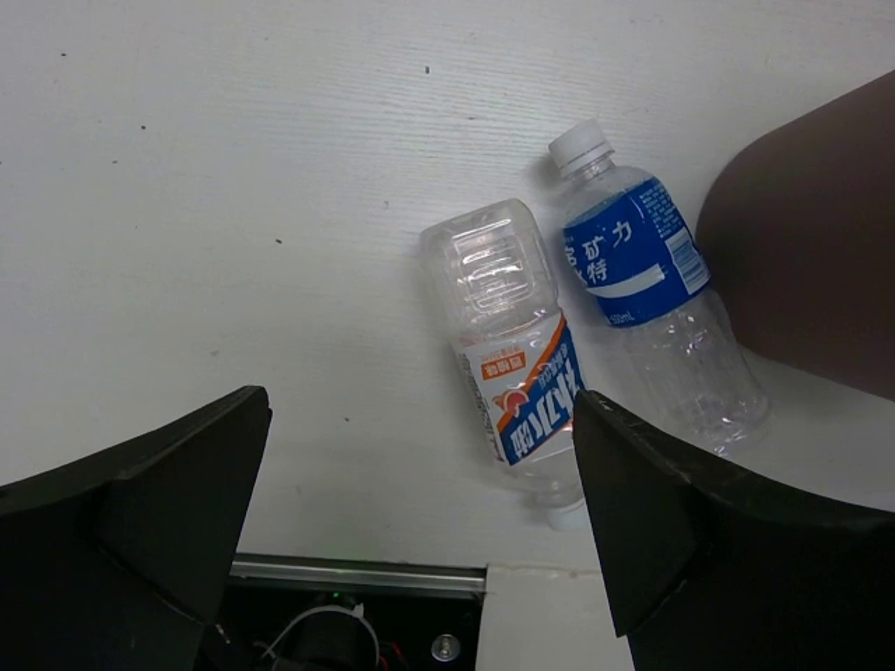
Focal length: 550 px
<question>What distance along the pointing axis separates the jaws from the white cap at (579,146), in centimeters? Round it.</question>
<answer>19 cm.</answer>
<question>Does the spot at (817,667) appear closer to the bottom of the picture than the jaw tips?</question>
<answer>Yes.</answer>
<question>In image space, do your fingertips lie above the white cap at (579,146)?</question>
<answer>No.</answer>
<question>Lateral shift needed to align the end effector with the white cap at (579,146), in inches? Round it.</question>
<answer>Maybe 3 in right.</answer>
